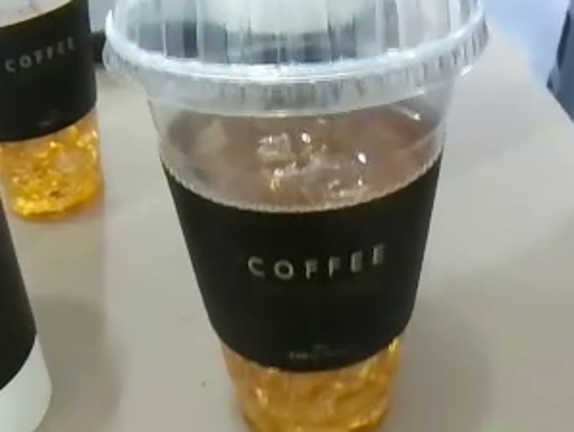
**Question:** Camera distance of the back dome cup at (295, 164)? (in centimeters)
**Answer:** That's 14.8cm.

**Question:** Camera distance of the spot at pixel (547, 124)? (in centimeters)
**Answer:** That's 40.5cm.

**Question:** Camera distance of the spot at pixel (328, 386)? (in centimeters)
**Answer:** That's 20.3cm.

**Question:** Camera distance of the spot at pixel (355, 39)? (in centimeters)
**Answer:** That's 13.2cm.

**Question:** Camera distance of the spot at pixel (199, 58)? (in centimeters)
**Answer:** That's 13.7cm.

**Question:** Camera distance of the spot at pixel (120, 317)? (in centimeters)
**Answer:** That's 29.1cm.

